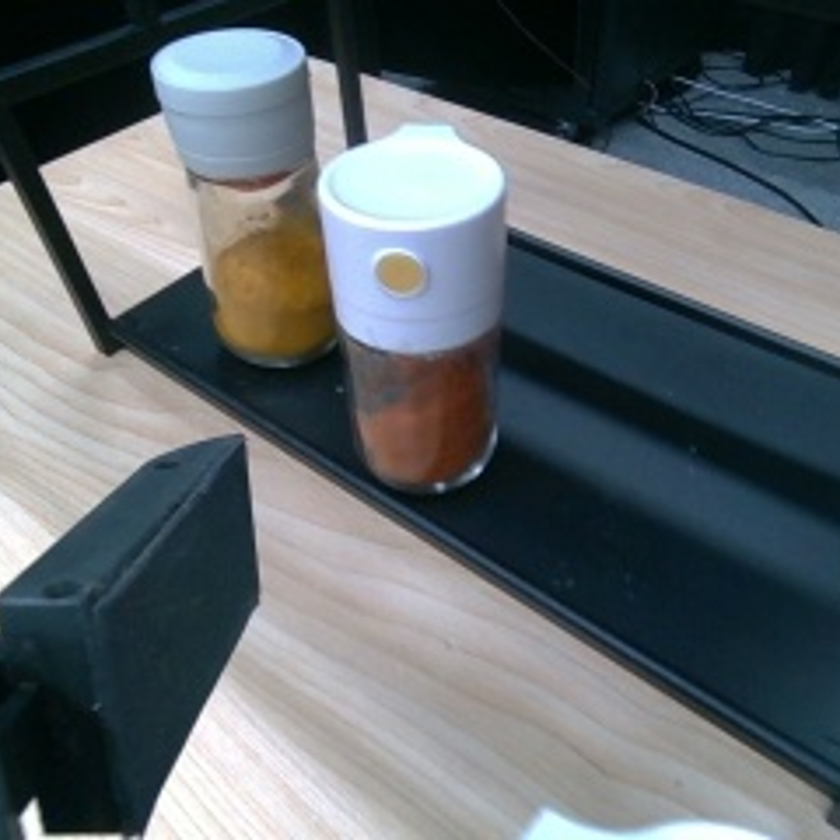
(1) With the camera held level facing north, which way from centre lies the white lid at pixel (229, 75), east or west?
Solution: west
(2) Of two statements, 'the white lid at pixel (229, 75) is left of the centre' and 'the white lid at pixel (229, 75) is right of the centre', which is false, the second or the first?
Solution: the second
